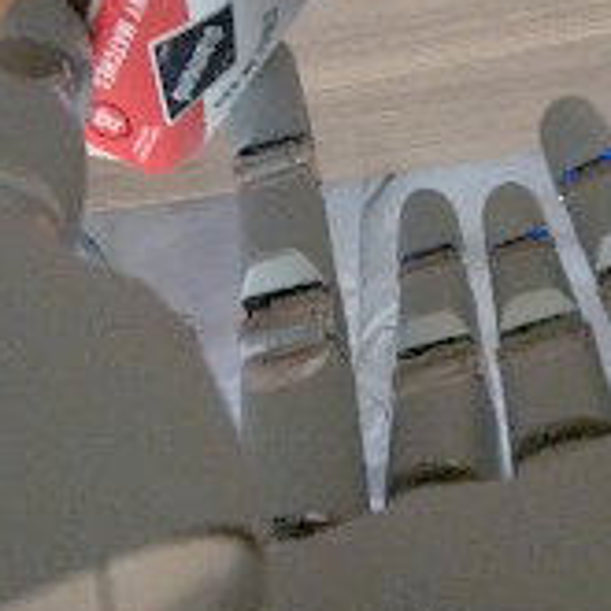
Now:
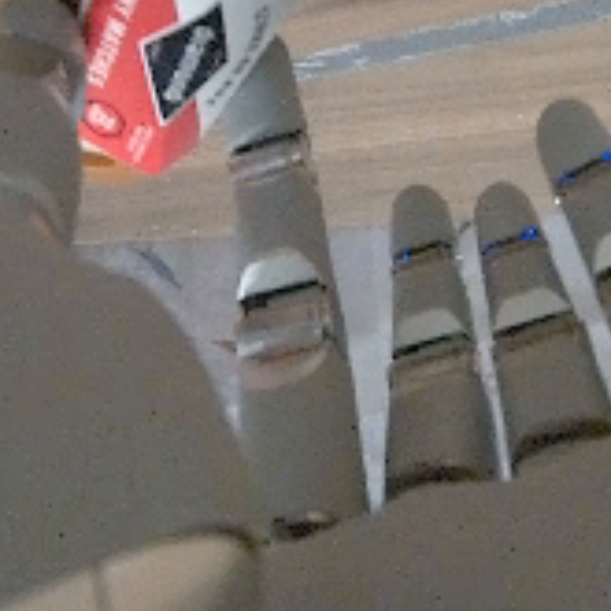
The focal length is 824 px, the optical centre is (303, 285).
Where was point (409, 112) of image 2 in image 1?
[313, 58]
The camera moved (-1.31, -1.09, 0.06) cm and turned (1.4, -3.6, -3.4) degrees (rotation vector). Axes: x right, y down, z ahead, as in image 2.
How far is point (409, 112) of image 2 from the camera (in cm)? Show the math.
Match in image 1: (313, 58)
Lens distortion: small, but non-square pixels can throw off triangulation
Depth by eye ≈ 34.0 cm
